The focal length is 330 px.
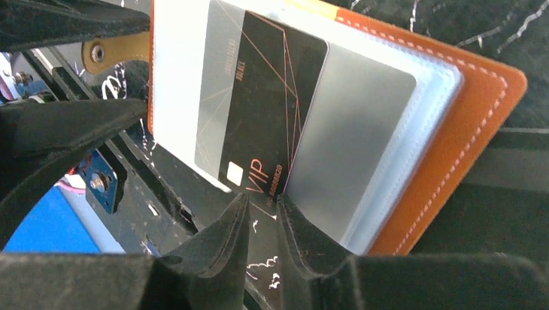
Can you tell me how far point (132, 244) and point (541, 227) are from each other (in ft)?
1.034

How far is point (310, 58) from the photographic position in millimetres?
116

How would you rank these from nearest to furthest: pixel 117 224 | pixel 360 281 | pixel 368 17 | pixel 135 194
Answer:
pixel 360 281 < pixel 368 17 < pixel 135 194 < pixel 117 224

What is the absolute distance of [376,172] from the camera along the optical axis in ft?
0.389

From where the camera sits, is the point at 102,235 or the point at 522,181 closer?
the point at 522,181

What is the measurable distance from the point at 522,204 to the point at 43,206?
1.508 feet

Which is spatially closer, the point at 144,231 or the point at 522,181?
the point at 522,181

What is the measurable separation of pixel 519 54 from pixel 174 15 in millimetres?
129

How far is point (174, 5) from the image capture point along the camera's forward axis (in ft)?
0.466

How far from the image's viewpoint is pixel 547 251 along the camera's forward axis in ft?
0.329

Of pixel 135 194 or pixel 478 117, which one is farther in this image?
pixel 135 194

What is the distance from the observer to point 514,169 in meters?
0.098

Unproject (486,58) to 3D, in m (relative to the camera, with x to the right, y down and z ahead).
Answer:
(0.059, -0.027, 0.092)

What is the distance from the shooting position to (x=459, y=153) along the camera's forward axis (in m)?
0.102

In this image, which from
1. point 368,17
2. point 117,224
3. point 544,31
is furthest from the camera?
point 117,224

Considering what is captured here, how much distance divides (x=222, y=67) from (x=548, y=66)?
109mm

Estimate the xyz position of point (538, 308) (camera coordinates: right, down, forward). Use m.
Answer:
(0.025, 0.015, 0.031)

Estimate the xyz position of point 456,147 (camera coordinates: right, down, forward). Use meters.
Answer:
(0.056, -0.002, 0.102)

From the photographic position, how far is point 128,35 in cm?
16.6

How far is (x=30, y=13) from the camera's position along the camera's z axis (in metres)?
0.114

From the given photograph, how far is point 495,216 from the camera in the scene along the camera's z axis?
0.106 metres

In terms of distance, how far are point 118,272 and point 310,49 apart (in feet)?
0.329

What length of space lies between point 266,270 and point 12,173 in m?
0.137
